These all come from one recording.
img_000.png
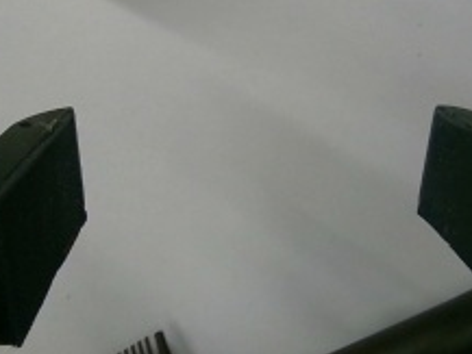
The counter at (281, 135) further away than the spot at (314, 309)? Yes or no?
Yes.
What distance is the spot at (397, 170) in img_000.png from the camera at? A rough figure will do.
0.17 metres.
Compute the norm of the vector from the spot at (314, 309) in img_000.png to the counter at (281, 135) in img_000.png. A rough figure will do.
0.06 metres.
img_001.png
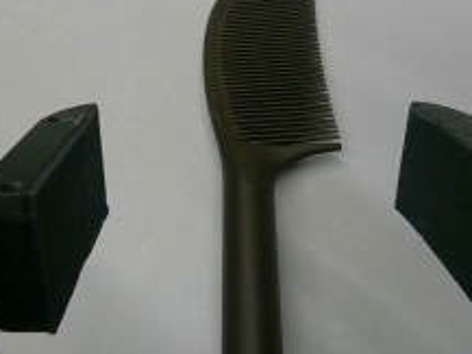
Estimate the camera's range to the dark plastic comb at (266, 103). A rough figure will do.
0.19 metres.
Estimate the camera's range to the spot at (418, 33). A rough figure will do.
0.20 metres.
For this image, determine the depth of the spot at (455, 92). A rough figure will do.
0.19 metres.
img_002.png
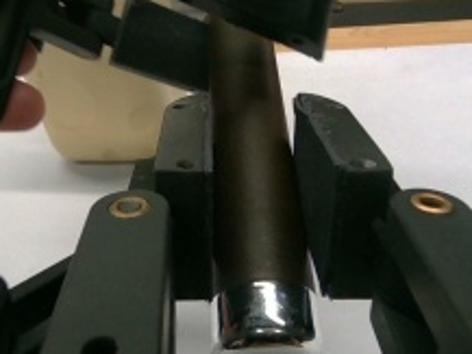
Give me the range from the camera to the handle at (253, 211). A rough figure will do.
0.09 metres.
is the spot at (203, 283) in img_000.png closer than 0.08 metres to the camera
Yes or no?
No.
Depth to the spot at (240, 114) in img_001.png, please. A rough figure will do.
0.19 metres.
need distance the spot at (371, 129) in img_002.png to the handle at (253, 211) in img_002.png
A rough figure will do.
0.24 metres.
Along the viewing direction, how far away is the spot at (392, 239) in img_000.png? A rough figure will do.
0.16 metres.
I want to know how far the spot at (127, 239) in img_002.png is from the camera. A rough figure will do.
0.07 metres.
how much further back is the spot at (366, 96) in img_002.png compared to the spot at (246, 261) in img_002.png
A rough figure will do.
0.26 metres.
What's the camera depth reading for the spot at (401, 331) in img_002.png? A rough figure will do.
0.07 metres.
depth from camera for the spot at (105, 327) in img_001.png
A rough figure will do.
0.17 metres.
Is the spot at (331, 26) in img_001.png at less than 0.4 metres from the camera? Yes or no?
Yes.
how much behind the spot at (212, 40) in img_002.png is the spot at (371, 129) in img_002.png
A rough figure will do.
0.18 metres.
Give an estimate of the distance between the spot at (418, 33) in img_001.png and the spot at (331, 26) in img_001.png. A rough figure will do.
0.04 metres.
